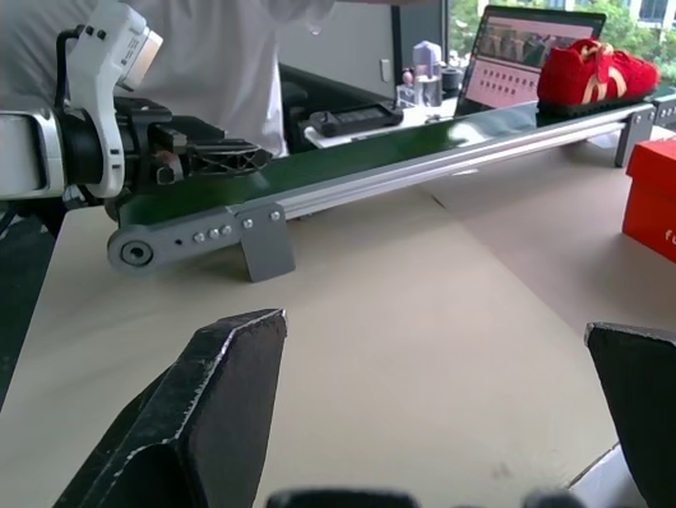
Q1. Report the depth value at the shoe @ [584, 77]. (in m) No need to be exact. Tell me briefly.
A1. The shoe @ [584, 77] is at a depth of 0.47 metres.

Q2. Can you estimate how wide the shoe @ [584, 77] actually is in m? No need to be exact. Tell me briefly.
A2. The breadth of the shoe @ [584, 77] is about 0.07 metres.

